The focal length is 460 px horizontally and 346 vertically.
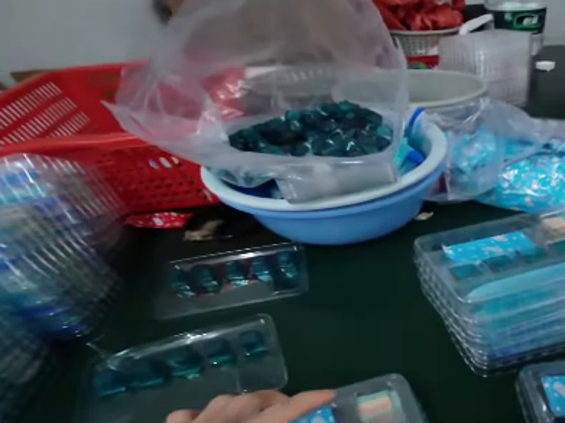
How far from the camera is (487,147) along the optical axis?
1.838ft

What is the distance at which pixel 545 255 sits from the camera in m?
0.298

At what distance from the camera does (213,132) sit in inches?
18.20

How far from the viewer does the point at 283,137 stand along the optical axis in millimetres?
546

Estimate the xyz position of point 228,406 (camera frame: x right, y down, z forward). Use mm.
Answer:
(-33, 164, 304)

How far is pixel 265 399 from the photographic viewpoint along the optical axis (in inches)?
12.04

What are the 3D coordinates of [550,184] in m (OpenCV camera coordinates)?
(0.319, -0.052, 0.504)

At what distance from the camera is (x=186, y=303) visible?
57.5 centimetres

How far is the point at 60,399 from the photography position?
47.5 cm

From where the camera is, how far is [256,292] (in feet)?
1.855

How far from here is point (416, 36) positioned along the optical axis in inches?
47.38
